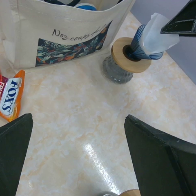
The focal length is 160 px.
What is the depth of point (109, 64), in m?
0.495
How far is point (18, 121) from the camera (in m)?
0.120
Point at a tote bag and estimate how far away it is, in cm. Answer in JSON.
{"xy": [58, 33], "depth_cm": 33.3}
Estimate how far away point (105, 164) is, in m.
0.410
